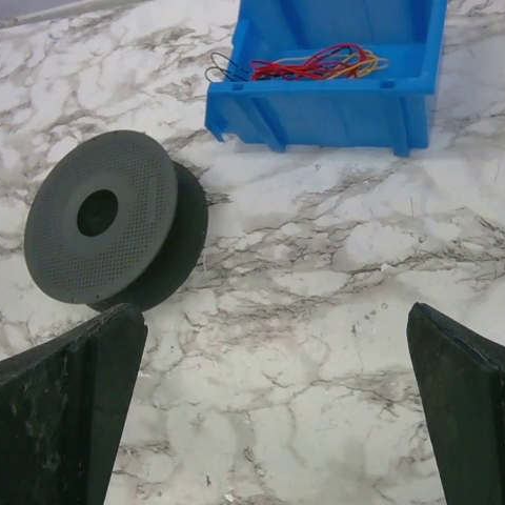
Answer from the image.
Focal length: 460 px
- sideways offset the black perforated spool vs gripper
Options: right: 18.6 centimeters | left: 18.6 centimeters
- left: 18.6 centimeters
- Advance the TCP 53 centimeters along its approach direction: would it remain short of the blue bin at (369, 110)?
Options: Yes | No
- No
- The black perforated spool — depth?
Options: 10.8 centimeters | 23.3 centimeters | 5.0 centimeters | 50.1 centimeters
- 50.1 centimeters
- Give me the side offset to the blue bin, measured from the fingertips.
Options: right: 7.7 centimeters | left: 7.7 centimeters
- right: 7.7 centimeters
